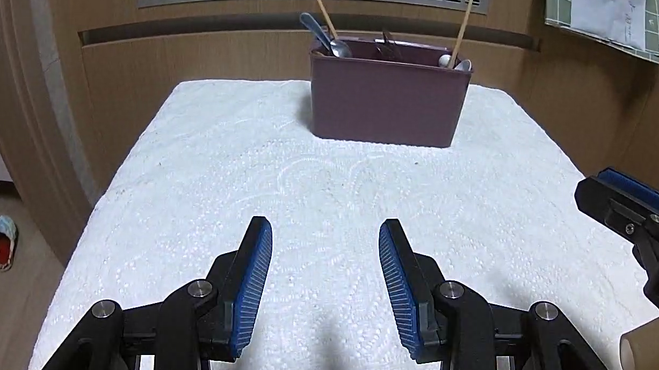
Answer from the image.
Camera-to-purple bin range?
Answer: 37.6 centimetres from the camera.
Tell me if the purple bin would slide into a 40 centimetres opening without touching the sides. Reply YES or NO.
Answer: YES
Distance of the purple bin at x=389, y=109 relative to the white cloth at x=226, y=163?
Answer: Straight line: 19.4 centimetres.
